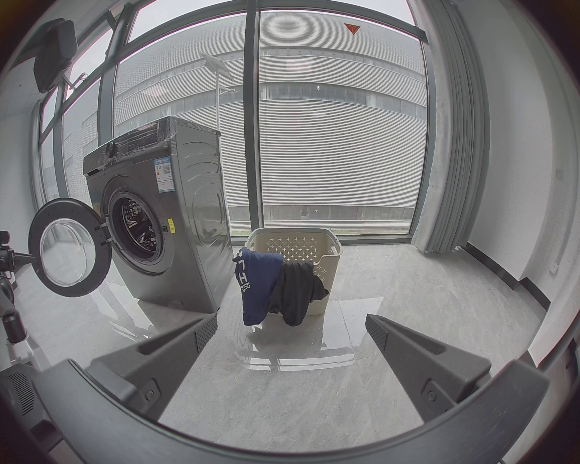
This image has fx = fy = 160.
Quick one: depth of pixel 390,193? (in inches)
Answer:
50.0 in or so.
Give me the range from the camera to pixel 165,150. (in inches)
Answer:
It's about 15.1 in away.
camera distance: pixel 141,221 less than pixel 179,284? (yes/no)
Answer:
no
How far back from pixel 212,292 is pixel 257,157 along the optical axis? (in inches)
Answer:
Pixel 257,157 sits 14.6 in further back.
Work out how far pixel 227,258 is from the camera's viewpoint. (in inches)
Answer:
Pixel 227,258 sits about 34.4 in away.
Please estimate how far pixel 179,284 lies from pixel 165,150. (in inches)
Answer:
About 21.4 in.
